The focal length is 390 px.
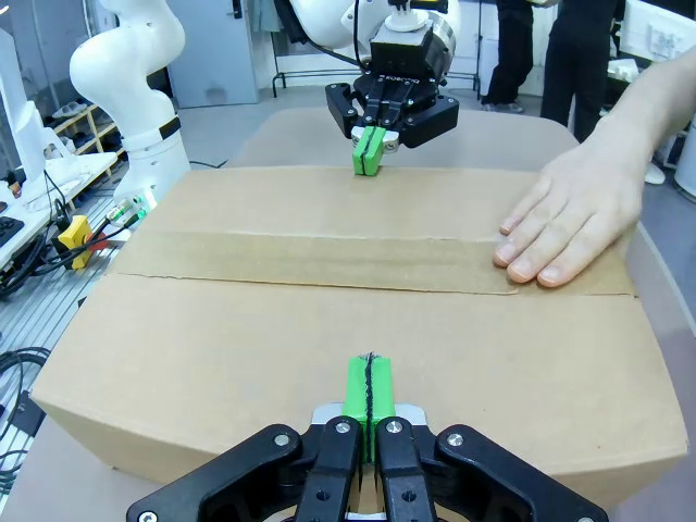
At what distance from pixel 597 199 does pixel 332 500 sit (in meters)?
0.227

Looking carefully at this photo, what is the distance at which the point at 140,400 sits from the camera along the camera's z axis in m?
0.156

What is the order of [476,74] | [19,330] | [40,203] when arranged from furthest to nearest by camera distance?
1. [476,74]
2. [40,203]
3. [19,330]

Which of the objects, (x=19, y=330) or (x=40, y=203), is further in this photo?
(x=40, y=203)

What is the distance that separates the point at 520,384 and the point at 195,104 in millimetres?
4336

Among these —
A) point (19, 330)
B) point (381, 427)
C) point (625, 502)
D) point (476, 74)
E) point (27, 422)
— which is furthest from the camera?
point (476, 74)

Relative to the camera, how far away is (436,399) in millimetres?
151

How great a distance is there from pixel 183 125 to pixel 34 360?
3415 millimetres

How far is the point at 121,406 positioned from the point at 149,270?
97 millimetres

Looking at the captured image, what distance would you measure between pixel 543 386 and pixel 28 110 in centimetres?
110.0

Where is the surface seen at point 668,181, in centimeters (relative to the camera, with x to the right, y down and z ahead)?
(247.6, -70.0, 227.1)

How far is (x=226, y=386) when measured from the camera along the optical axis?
161 millimetres

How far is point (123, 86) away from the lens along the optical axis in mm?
507

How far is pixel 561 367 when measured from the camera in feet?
0.509

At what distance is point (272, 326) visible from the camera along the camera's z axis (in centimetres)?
18.6

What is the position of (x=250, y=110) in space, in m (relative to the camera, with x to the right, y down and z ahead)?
(-0.931, -1.516, 3.424)

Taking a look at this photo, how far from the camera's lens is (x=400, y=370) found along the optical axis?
0.537 ft

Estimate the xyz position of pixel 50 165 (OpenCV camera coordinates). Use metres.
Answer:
(-0.881, -0.311, 0.891)

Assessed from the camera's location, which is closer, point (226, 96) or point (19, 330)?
point (19, 330)

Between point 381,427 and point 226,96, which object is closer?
point 381,427

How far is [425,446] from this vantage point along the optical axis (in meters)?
0.098

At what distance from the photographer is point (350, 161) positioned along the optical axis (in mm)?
554

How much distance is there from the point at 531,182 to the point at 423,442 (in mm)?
254
